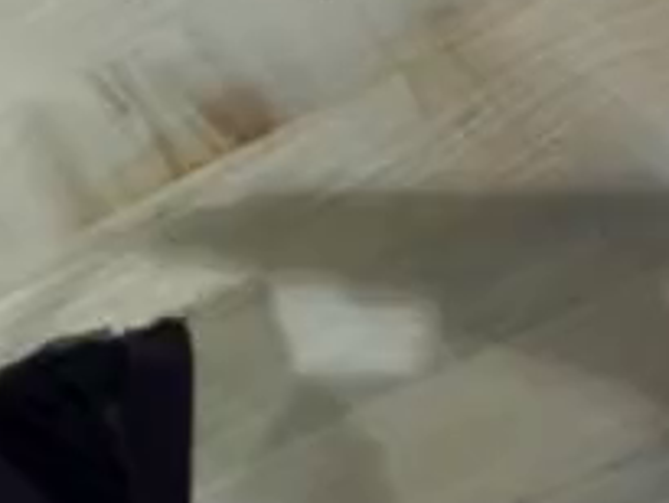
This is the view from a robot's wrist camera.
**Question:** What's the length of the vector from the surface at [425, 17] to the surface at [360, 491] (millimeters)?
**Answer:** 151 mm

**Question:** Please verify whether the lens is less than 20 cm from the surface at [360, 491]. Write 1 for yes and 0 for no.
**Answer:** 0

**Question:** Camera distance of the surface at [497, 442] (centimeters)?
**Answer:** 37.7 cm

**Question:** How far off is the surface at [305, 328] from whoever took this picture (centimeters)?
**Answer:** 37.9 cm

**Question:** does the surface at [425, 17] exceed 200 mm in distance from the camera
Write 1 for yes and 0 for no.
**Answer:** 1

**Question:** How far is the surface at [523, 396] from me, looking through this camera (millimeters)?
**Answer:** 378 mm

